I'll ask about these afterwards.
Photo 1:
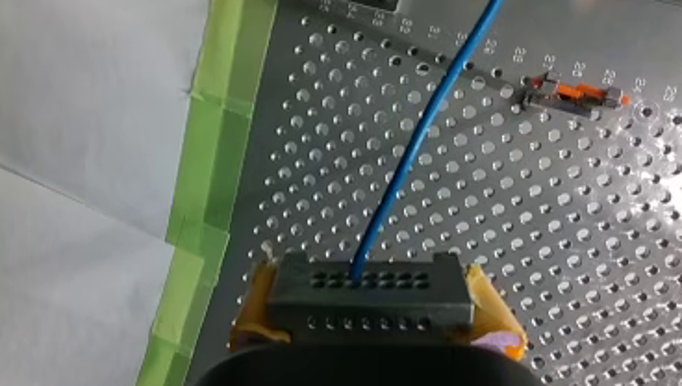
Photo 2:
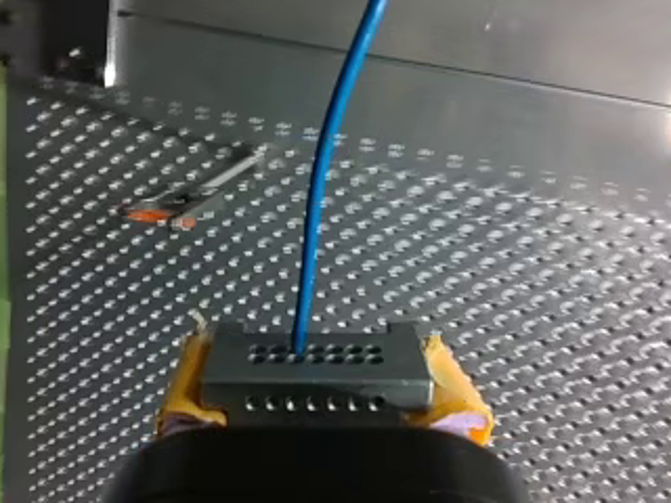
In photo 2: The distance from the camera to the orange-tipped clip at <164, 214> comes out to 303 mm.
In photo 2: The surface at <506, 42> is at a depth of 400 mm.
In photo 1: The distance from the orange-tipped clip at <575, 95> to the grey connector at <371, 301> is 154 mm.
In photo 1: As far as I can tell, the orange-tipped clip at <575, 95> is 224 mm from the camera.
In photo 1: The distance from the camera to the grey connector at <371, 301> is 114 mm.
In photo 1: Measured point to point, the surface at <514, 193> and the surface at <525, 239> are 35 mm apart.
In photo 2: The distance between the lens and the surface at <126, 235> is 485 mm.
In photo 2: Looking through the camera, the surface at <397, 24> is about 407 mm away.
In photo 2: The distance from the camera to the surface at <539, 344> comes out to 458 mm.
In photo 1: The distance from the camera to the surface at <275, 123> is 421 mm.
